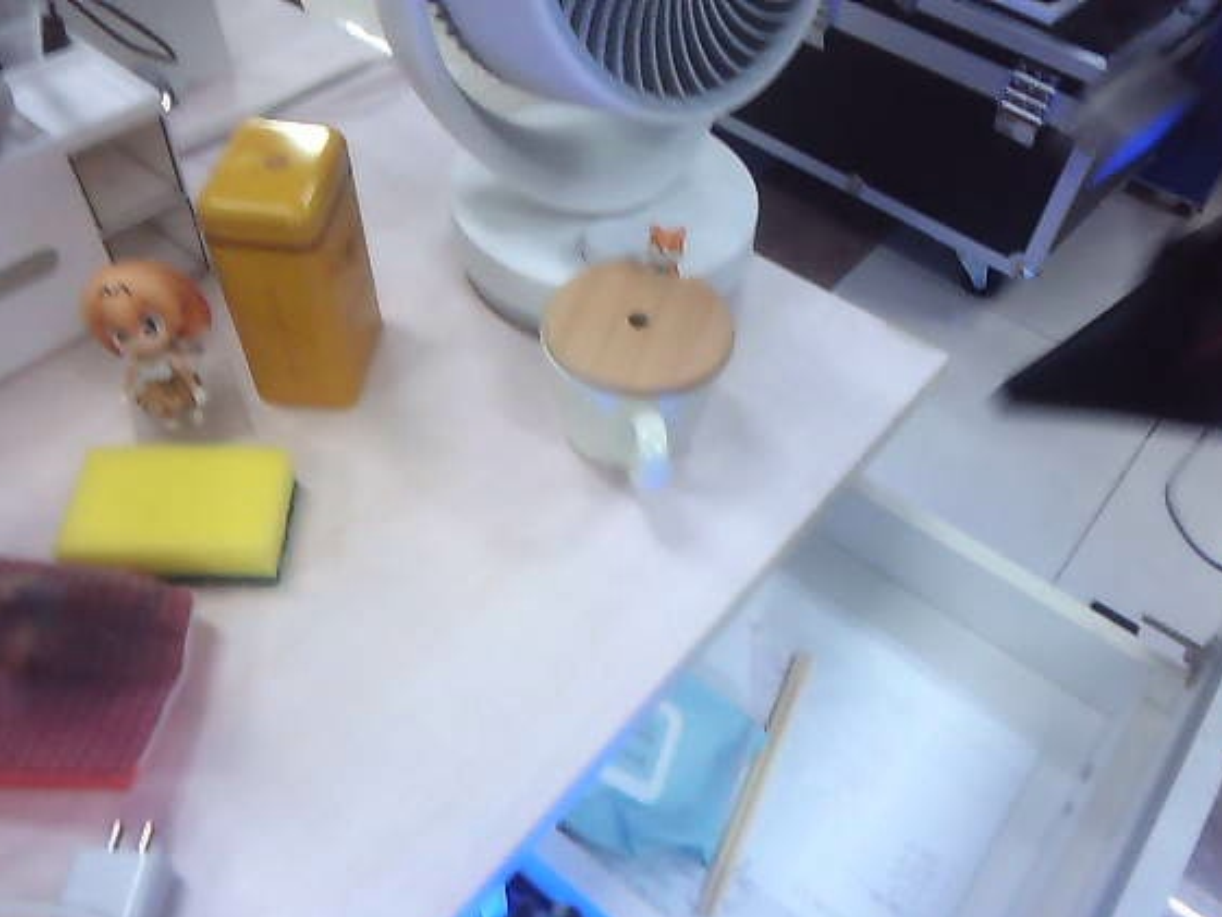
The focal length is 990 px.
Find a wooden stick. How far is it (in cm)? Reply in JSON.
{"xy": [796, 674], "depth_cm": 68.6}
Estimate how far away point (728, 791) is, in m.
0.623
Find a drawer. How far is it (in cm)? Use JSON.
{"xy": [990, 793], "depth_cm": 64.8}
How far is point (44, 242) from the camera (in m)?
0.557
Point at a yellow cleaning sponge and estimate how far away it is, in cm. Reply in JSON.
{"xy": [157, 510], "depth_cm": 49.8}
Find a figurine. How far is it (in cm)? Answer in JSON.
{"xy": [142, 306], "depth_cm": 50.5}
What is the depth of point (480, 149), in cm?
58.1
